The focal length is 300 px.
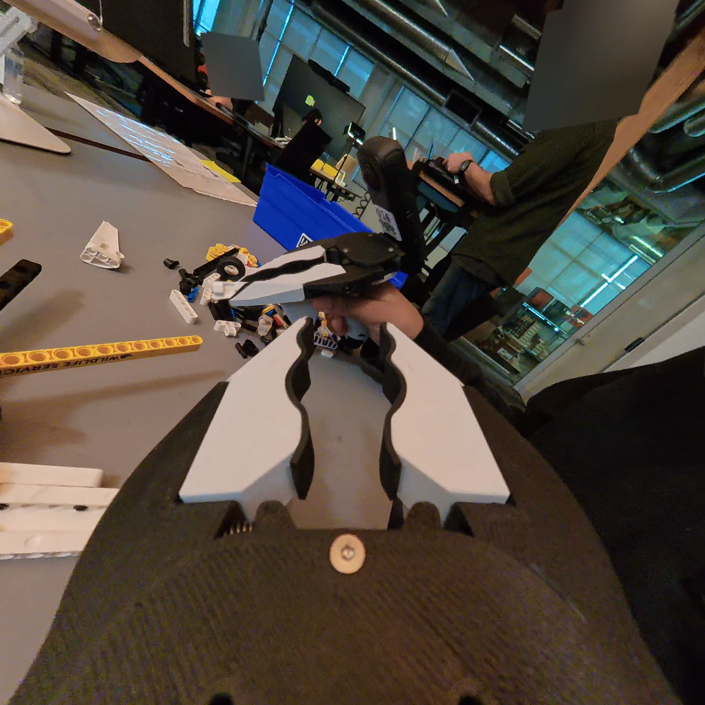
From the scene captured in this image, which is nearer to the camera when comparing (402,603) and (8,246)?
(402,603)

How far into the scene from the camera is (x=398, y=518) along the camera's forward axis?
0.745 feet

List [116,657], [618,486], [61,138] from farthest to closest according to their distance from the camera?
[61,138] > [618,486] > [116,657]

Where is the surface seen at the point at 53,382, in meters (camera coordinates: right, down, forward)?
(-0.164, 0.016, 0.162)

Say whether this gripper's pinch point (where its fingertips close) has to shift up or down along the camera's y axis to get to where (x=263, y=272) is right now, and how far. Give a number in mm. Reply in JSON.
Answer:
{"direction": "up", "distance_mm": 57}

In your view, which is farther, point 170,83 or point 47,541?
point 170,83

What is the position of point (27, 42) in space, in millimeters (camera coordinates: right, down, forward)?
(-3444, -3292, 3136)

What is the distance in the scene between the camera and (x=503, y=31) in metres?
3.432

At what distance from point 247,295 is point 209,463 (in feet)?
0.658

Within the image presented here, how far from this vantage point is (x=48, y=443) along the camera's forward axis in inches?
5.55

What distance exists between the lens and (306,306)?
0.277 m

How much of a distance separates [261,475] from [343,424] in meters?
0.210

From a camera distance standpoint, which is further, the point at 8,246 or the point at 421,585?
the point at 8,246

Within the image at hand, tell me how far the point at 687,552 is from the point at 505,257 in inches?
50.63

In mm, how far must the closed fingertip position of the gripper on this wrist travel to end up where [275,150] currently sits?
3110

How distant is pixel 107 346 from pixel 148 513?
0.443 ft

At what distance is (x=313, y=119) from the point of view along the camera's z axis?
2027 mm

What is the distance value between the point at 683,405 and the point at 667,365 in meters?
0.050

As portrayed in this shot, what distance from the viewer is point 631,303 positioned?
119.33 inches

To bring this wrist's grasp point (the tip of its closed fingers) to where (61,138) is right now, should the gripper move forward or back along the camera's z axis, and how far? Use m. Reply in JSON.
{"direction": "forward", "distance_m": 0.231}

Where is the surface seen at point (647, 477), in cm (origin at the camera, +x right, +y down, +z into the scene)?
(19.7, 8.3, 19.7)

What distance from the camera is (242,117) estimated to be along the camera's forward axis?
88.64 inches

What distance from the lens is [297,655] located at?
40 millimetres

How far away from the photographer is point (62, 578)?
11.3 cm

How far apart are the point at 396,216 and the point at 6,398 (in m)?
0.274

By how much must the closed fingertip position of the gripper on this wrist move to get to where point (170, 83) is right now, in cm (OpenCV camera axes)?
(-107.6, -157.9, 159.7)

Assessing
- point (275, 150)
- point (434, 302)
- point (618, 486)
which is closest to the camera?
point (618, 486)
